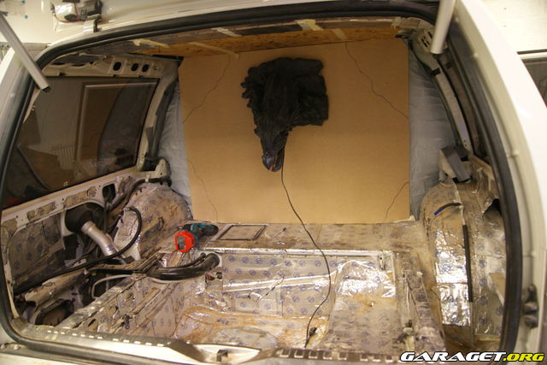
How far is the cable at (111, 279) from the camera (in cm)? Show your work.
Opposite edges: (92, 298), (131, 274)
True size ≈ 15.4 cm
Apparent size = √((131 - 92)² + (298 - 274)²) = 46 px
Focal length ≈ 410 px
Distance from the camera = focal length × true size / apparent size = 410 × 15.4 / 46 = 137.3 cm
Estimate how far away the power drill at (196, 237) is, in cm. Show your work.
Opposite edges: (175, 249), (215, 225)
True size ≈ 19.5 cm
Apparent size = √((215 - 175)² + (249 - 225)²) = 47 px
Distance from the camera = focal length × true size / apparent size = 410 × 19.5 / 47 = 170.1 cm
